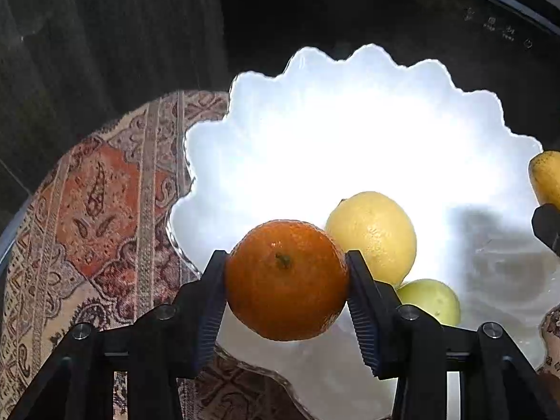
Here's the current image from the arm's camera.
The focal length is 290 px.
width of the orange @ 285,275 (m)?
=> 0.043 m
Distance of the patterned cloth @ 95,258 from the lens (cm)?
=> 19.4 cm
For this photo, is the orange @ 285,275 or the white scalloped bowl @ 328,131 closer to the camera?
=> The orange
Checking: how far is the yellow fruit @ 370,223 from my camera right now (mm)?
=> 157 mm
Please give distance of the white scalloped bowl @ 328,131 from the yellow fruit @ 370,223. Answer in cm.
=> 10.9 cm
